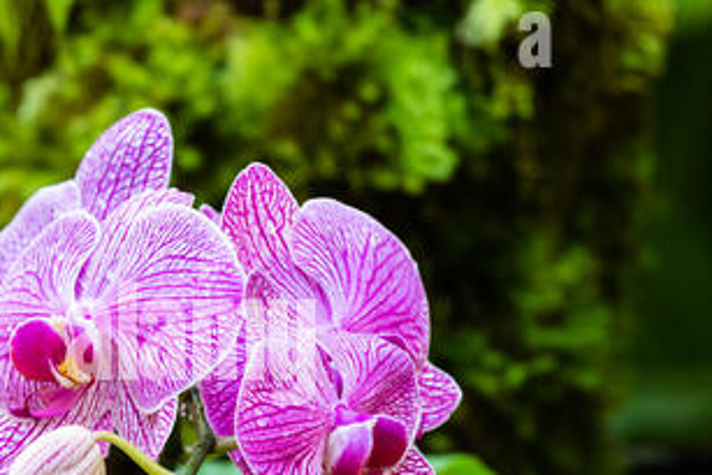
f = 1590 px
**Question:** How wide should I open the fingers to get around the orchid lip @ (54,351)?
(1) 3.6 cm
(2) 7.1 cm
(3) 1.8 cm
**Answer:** 3

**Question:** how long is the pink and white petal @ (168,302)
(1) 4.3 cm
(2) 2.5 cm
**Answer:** 1

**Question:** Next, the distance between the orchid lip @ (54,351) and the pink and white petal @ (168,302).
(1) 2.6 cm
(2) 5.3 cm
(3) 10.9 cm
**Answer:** 1

